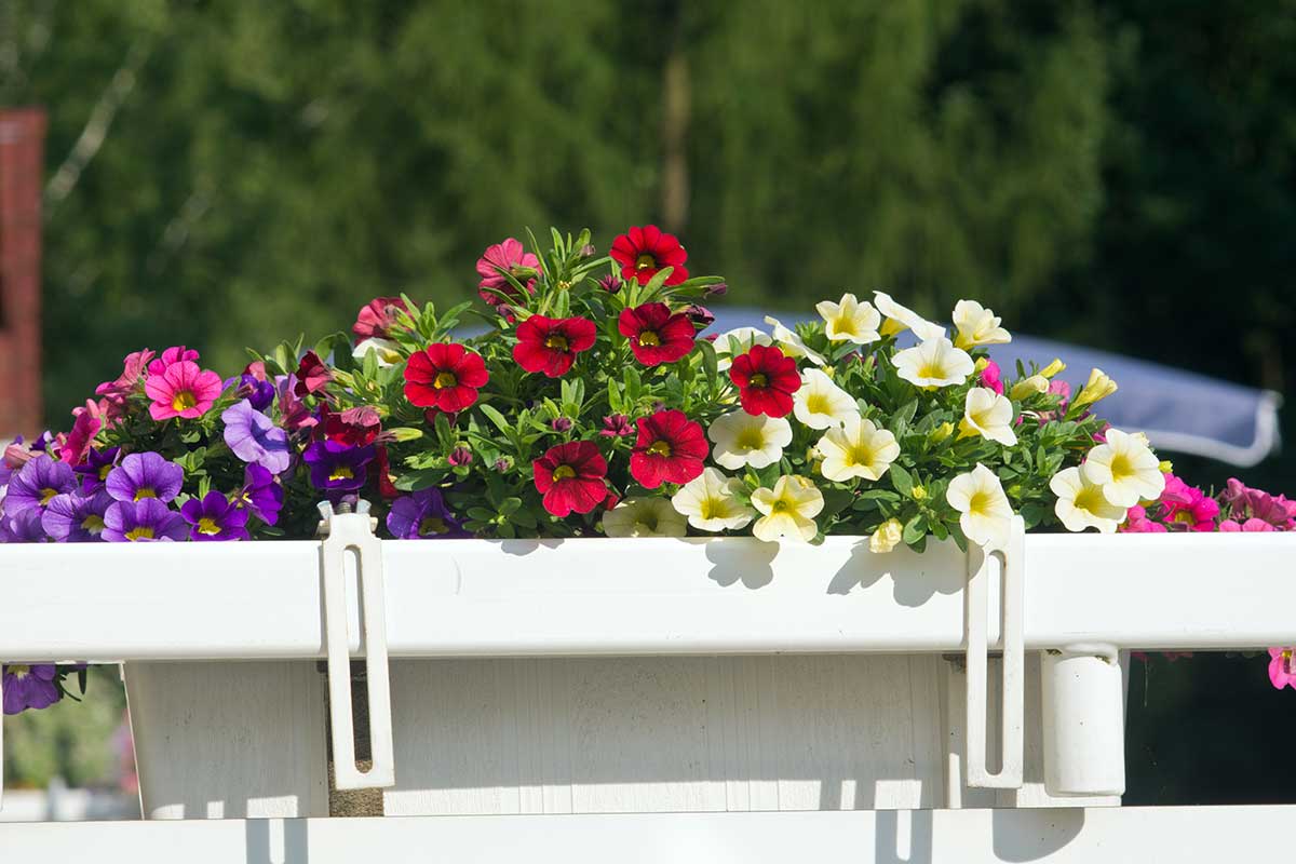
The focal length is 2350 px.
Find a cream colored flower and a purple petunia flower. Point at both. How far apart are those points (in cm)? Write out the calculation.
Cream colored flower: at (1125, 469), depth ~ 99.4 cm
Purple petunia flower: at (422, 517), depth ~ 99.8 cm
Gap across the image ~ 29.8 cm
Depth gap = 99.8 - 99.4 = 0.4 cm
Distance = sqrt(gap across the image**2 + depth gap**2) = sqrt(29.8**2 + 0.4**2) = 29.8 cm
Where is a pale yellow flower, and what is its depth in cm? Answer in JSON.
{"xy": [713, 502], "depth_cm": 95.9}
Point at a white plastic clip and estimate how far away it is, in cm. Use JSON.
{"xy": [339, 649], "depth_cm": 92.2}
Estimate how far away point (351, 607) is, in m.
0.926
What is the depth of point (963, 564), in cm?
94.5
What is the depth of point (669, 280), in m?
1.035
